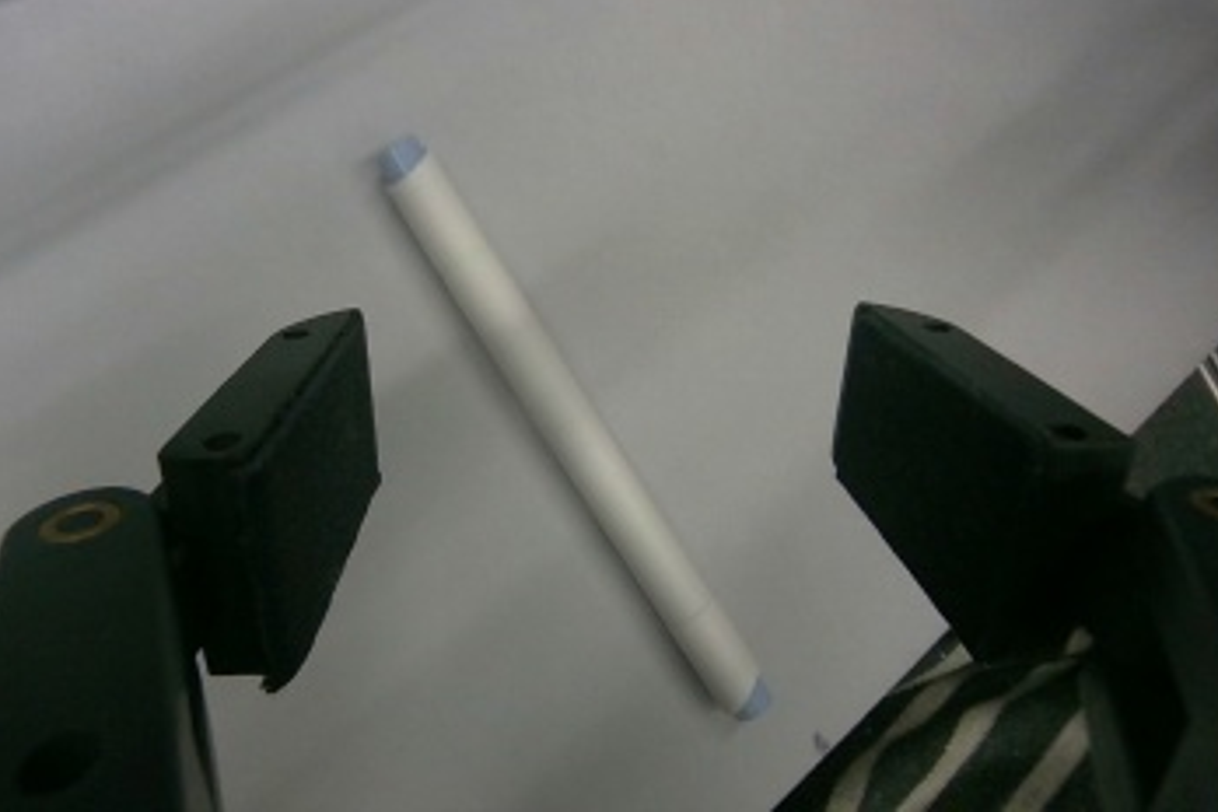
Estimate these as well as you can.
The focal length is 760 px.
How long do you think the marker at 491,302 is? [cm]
15 centimetres
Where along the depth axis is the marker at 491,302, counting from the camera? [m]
0.17 metres
